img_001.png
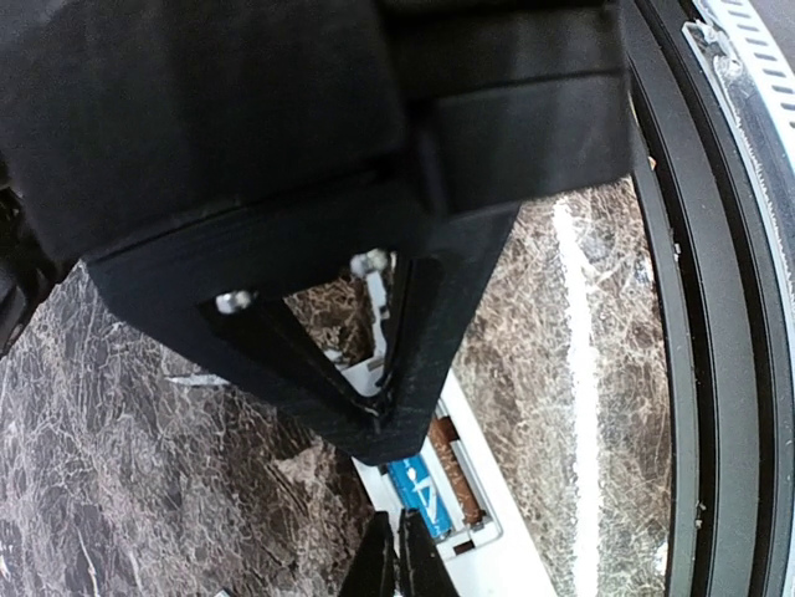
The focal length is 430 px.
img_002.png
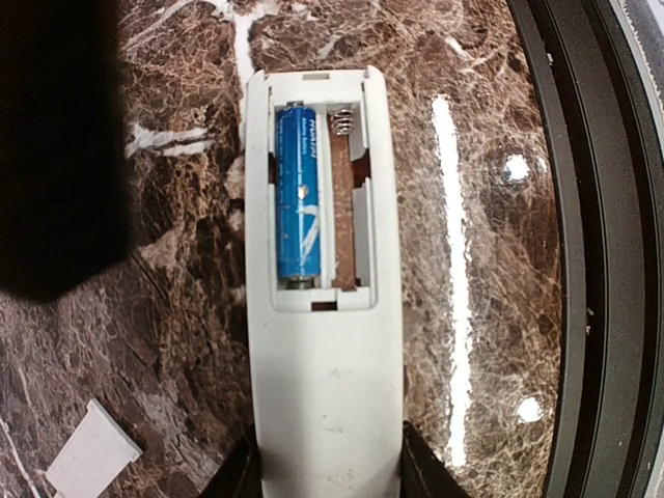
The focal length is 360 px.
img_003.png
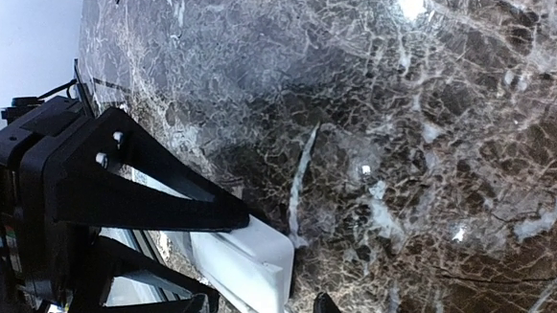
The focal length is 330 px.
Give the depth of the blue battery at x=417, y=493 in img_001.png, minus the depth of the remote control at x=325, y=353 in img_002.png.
1.2 inches
